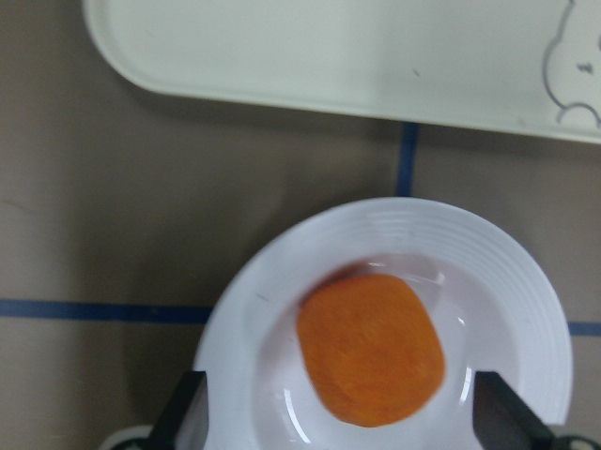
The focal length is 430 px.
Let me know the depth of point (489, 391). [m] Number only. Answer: 0.132
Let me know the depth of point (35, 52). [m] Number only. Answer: 0.252
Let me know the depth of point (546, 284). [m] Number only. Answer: 0.276
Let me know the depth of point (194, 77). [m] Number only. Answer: 0.259
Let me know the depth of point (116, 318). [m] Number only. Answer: 0.264
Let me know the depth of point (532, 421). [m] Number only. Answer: 0.113
